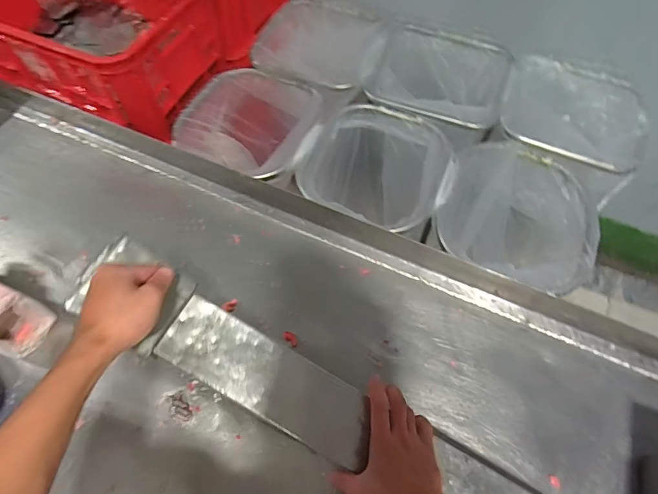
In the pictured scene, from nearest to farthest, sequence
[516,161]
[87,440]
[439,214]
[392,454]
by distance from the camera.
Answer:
[392,454], [87,440], [439,214], [516,161]

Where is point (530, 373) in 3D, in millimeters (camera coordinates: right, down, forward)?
(346, 216, 709)

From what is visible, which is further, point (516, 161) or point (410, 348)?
point (516, 161)

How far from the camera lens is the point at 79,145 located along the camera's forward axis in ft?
3.19

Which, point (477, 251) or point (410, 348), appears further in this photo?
point (477, 251)

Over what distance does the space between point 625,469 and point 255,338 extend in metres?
0.61

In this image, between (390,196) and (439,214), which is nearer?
(439,214)

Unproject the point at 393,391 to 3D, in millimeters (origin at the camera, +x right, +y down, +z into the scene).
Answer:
(85, 191, 548)

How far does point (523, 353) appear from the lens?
2.386ft

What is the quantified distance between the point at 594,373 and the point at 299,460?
52.1cm

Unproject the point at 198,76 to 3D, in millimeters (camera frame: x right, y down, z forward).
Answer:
(-319, -417, 1013)

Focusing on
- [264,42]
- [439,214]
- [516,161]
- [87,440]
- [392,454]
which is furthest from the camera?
[264,42]

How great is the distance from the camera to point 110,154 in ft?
3.14

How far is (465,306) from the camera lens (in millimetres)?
785

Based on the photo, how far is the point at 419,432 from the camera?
20.50 inches

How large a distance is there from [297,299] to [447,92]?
2.349 ft

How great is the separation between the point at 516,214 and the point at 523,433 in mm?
502

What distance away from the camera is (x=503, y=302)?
77.7 centimetres

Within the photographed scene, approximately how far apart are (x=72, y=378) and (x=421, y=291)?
0.60 meters

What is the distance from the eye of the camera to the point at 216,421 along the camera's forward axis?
67.4cm

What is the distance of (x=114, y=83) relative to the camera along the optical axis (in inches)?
37.72

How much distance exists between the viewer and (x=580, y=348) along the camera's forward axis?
73.6 cm

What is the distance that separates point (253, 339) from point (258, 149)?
29.80 inches
